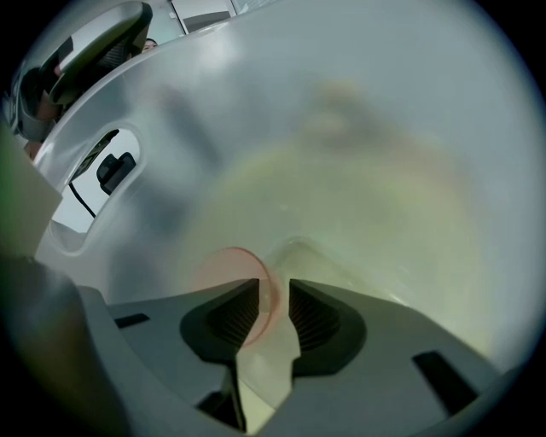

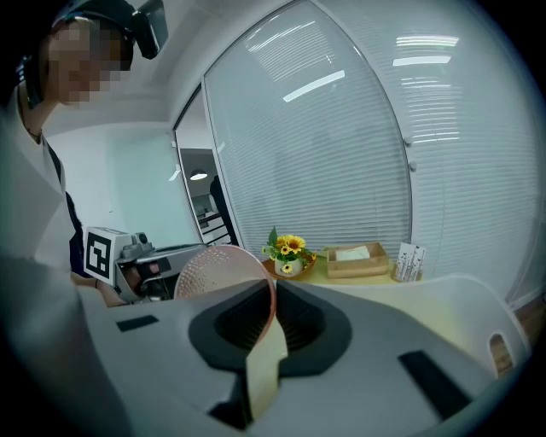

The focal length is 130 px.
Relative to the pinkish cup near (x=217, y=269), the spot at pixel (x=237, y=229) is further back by 86.0 cm.
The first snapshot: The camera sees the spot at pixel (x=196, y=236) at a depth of 29.6 cm.
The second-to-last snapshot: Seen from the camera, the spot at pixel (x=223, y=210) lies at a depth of 28.7 cm.
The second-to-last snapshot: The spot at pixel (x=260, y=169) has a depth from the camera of 28.5 cm.
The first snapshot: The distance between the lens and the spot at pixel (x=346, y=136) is 23.7 cm.
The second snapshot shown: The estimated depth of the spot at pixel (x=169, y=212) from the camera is 123.8 cm.
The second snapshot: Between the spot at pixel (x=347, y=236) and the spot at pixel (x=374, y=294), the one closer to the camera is the spot at pixel (x=374, y=294).
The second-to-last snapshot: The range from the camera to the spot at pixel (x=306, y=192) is 24.0 cm.
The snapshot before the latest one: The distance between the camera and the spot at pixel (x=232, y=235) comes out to 26.6 cm.
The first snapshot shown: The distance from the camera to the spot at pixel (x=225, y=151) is 30.4 cm.
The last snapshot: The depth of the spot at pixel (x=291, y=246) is 49.4 cm.
